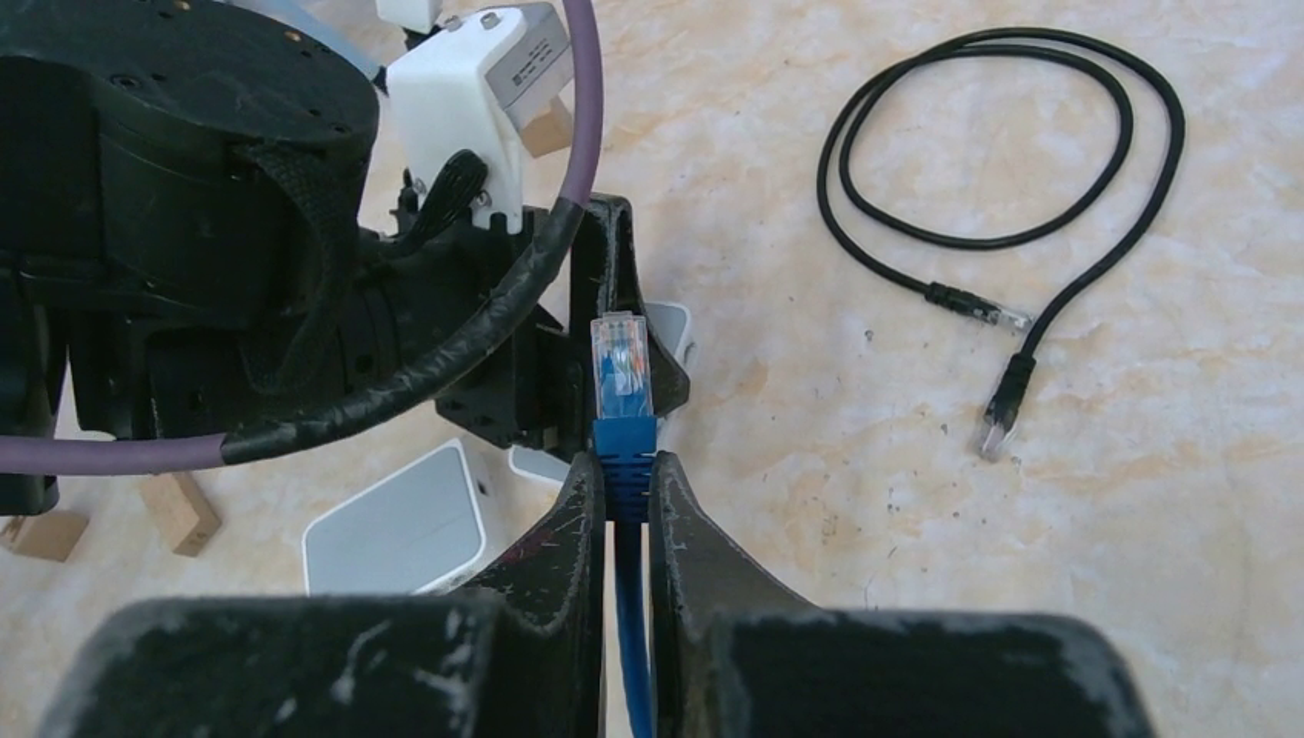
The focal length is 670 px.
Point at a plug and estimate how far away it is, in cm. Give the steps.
Location: (1003, 408)
Edge pixels: (985, 460), (1021, 353)
Apparent span = √((1021 − 985)² + (460 − 353)²) = 113 px
Actual span ≈ 4.7 cm
Depth = focal length × actual span ÷ apparent span = 670 × 4.7 ÷ 113 = 27.9 cm
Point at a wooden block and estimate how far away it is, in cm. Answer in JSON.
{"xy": [188, 521], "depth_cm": 39.8}
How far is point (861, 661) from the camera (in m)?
0.03
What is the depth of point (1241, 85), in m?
0.30
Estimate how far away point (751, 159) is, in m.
0.39
